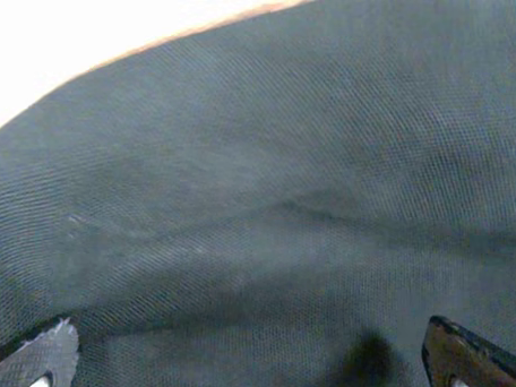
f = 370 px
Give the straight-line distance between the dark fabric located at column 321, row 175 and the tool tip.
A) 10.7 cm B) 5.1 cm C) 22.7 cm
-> B
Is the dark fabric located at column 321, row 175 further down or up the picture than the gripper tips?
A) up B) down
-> A
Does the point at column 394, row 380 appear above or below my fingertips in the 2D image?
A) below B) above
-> A
